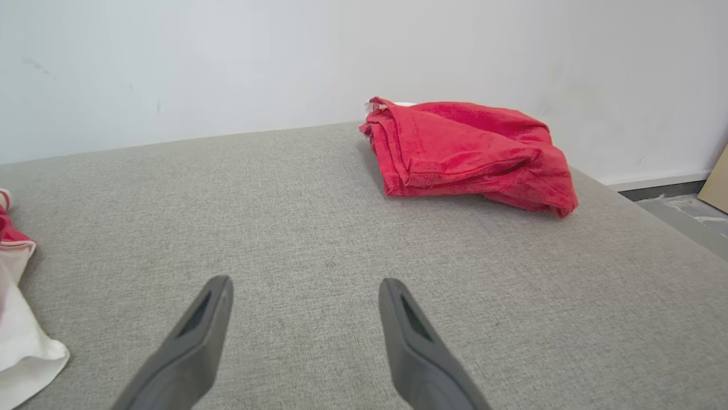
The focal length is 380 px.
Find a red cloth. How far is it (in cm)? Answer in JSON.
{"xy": [454, 148], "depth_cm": 28.8}
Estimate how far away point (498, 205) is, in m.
0.291
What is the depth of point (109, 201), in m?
0.305
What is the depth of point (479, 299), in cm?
21.9
